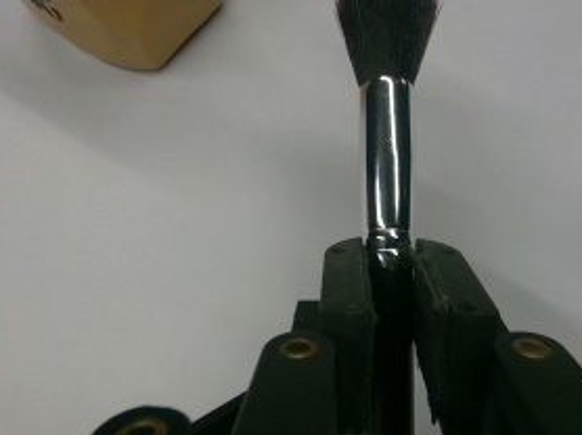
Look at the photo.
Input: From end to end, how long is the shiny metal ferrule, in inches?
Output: ~1.3 in
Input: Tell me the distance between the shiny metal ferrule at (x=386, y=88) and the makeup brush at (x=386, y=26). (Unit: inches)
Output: ~0.5 in
